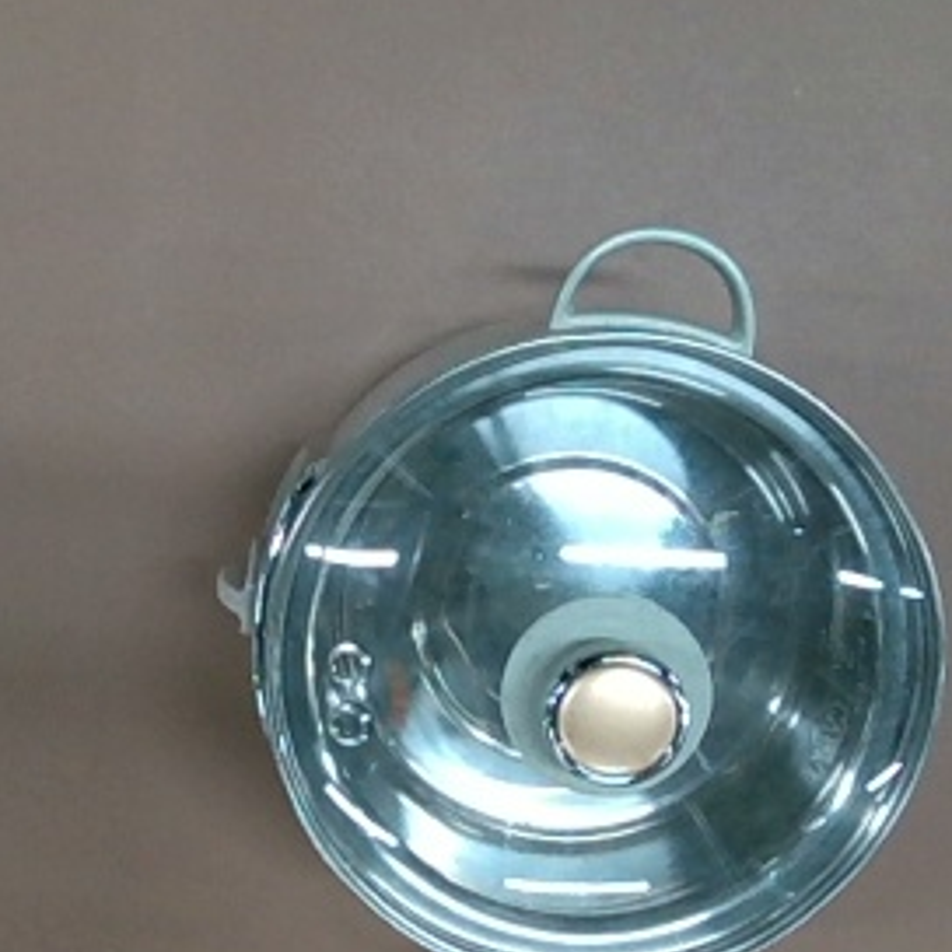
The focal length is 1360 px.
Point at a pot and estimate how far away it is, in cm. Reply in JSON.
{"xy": [593, 621], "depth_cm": 44.2}
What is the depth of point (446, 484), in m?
0.541
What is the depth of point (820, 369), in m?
0.593
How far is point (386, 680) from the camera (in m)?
0.548
